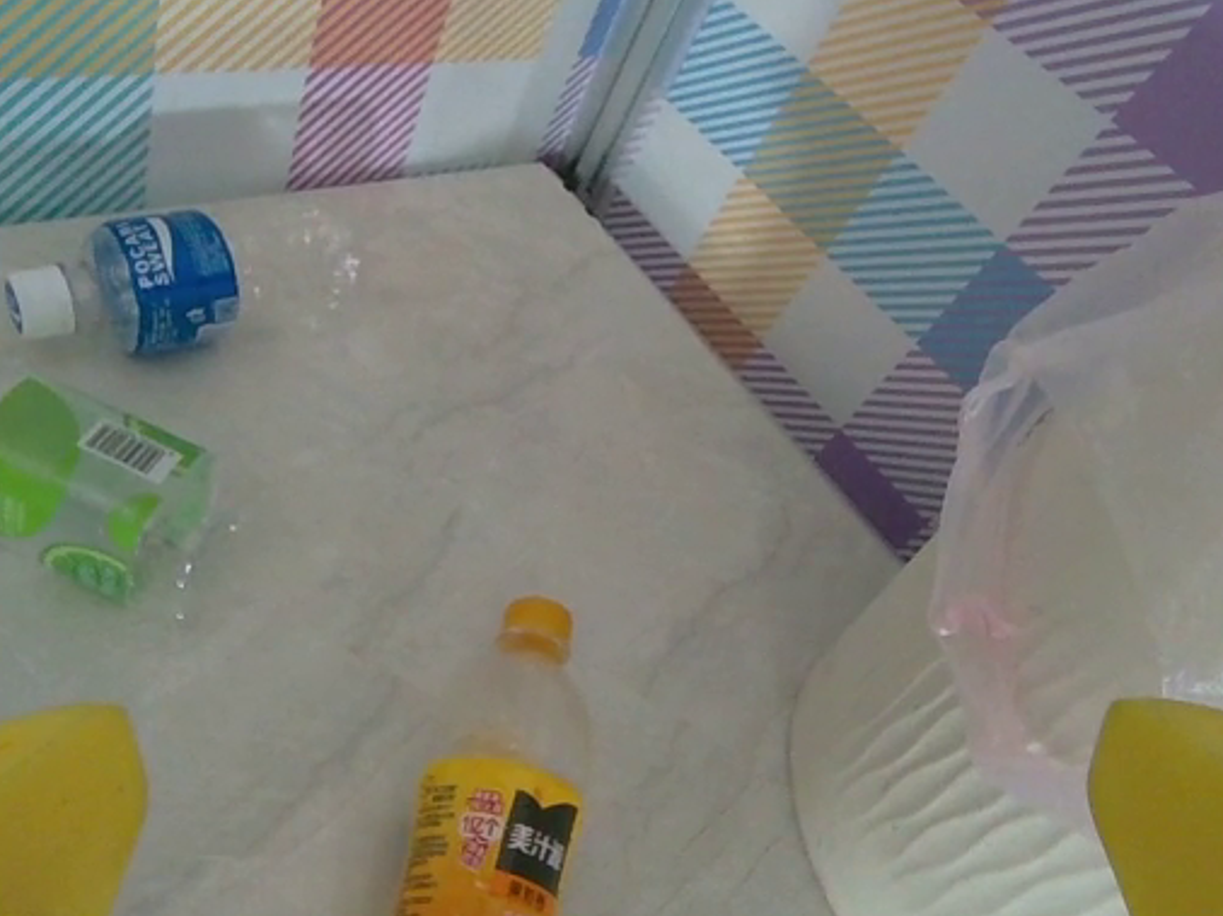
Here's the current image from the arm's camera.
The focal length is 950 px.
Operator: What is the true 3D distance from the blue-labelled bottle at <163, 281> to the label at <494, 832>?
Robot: Around 28 centimetres.
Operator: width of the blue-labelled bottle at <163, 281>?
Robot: Roughly 6 centimetres.
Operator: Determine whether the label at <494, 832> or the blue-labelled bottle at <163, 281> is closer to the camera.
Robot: The label is the nearer one.
